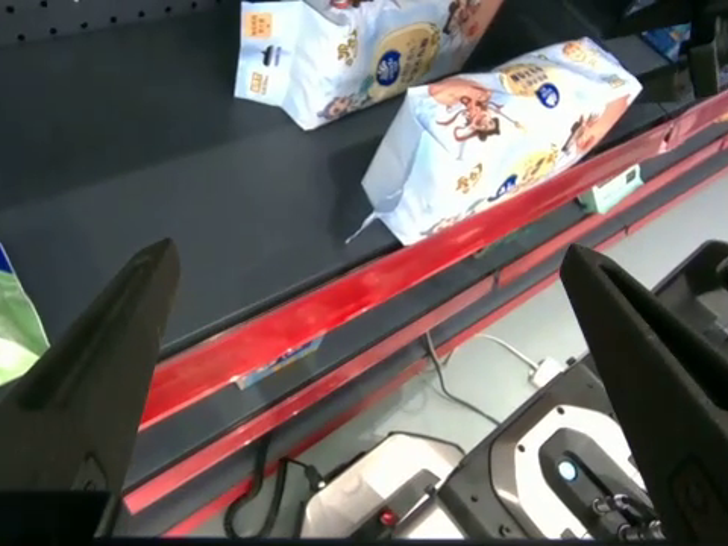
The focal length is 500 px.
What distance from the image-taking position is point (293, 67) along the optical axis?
15.43 inches

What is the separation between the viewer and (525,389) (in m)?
1.41

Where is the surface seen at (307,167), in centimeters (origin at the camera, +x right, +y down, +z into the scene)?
(-4.7, -8.6, 41.3)

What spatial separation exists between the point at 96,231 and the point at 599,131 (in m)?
0.41

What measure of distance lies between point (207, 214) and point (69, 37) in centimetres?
20.6

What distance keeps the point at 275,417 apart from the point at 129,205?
0.46 m

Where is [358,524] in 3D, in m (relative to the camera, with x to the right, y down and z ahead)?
(-0.011, 0.474, 0.935)

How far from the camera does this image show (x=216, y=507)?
0.99 m

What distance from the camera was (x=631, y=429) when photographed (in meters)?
0.10

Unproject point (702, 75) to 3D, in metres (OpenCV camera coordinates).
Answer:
(0.282, -0.165, 0.436)

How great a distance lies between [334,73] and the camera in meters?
0.38

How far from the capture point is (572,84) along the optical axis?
390mm

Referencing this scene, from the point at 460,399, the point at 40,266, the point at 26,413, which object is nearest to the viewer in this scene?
the point at 26,413

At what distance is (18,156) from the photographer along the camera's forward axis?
0.35 m

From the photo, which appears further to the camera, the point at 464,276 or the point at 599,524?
the point at 464,276

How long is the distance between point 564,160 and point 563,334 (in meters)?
1.21

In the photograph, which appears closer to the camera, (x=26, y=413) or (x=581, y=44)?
(x=26, y=413)

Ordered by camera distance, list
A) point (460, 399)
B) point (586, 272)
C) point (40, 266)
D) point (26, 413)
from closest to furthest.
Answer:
point (26, 413), point (586, 272), point (40, 266), point (460, 399)

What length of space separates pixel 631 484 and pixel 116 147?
1.648ft

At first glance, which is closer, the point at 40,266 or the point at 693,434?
the point at 693,434

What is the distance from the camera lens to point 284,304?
1.152 feet

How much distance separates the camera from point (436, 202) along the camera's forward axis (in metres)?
0.35

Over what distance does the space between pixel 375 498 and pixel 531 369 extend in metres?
0.68
